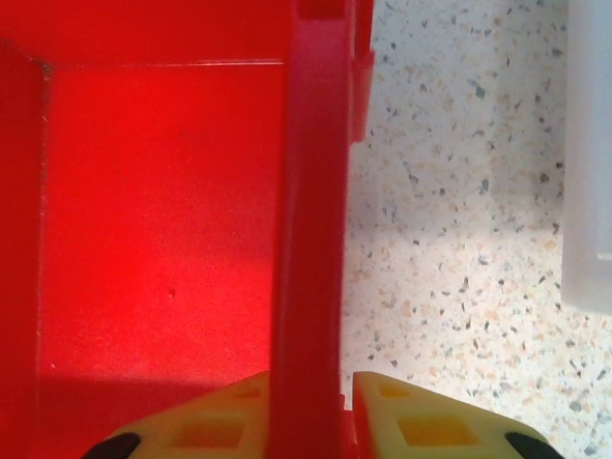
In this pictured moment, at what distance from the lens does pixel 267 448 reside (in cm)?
5.9

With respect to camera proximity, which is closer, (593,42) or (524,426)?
(524,426)

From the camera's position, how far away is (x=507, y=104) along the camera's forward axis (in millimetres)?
138

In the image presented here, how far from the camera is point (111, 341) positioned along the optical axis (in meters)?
0.141

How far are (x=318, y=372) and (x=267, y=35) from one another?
0.325ft

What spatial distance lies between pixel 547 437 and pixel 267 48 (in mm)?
164

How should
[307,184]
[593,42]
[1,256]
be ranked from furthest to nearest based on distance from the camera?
[1,256] > [593,42] > [307,184]

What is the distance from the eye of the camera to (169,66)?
0.446 feet

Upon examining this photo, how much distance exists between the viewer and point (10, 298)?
0.434 ft

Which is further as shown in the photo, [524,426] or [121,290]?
[121,290]

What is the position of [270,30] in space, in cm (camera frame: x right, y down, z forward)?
(-1.0, -5.7, 11.7)

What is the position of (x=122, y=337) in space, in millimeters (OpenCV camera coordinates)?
(-64, 38, 141)

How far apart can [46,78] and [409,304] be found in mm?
148

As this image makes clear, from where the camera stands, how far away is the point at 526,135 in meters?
0.137

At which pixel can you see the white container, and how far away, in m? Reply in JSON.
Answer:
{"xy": [607, 143], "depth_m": 0.104}

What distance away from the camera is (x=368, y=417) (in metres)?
0.069

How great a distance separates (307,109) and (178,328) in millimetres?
105

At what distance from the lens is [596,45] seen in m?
0.106
